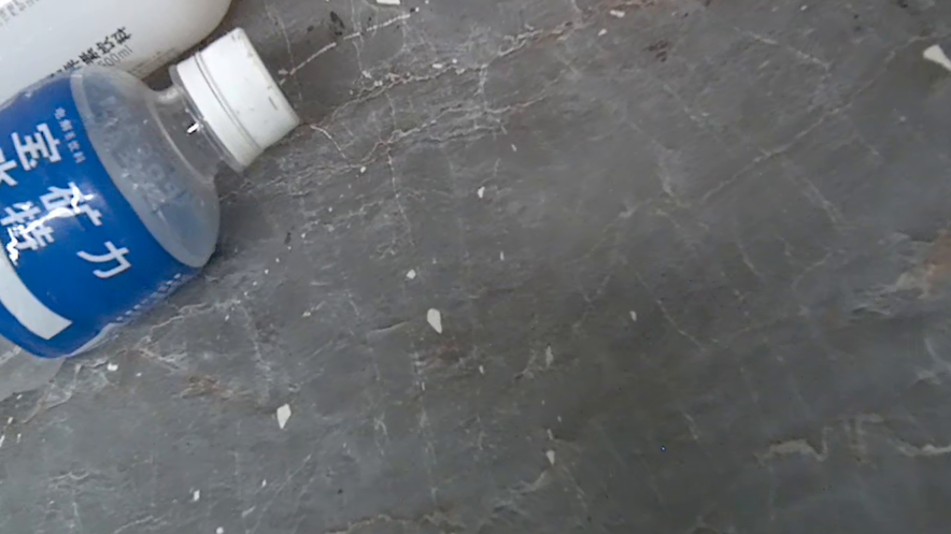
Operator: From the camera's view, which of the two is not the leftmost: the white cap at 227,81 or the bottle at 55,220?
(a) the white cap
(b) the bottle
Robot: (a)
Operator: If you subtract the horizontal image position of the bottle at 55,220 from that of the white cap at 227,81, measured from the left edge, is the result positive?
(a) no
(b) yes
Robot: (b)
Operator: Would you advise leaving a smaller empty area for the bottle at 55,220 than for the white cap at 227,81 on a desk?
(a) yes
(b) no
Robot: (b)
